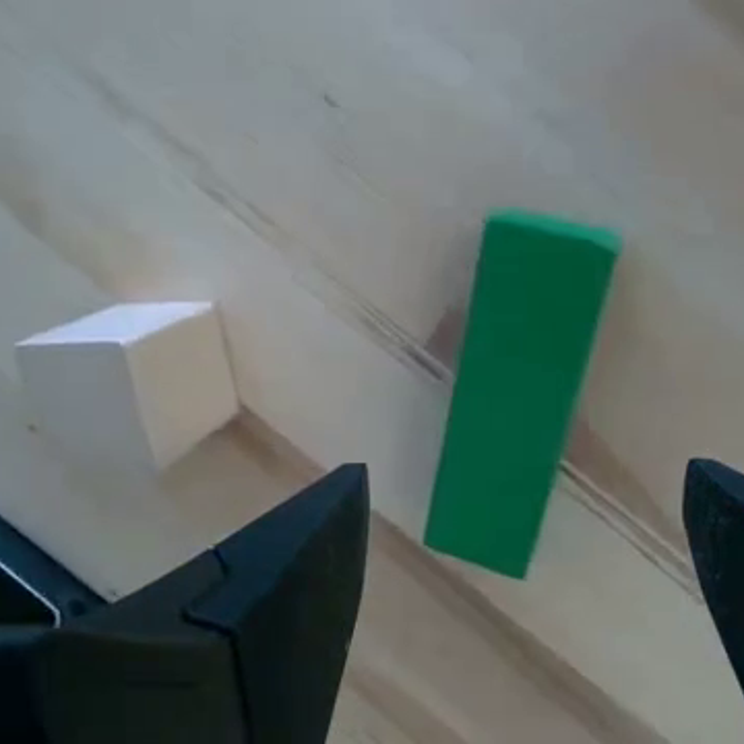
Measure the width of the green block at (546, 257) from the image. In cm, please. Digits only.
2.3
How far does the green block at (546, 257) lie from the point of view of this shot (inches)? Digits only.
4.8
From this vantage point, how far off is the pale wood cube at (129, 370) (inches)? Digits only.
5.5
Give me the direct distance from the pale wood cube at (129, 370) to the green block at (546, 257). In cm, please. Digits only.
8.9
